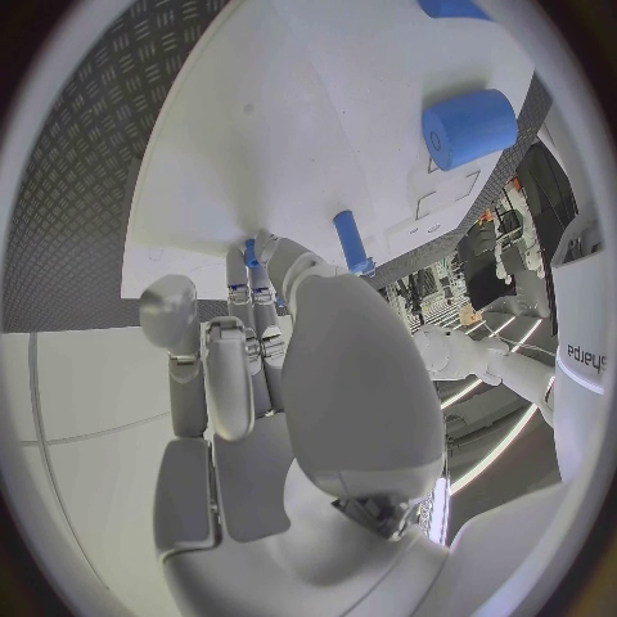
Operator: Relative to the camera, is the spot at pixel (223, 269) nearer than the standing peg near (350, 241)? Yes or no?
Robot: no
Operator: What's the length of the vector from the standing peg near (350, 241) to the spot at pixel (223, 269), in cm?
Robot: 13.2 cm
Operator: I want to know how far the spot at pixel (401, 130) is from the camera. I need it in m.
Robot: 0.075 m
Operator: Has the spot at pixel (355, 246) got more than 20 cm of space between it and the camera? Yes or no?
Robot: no
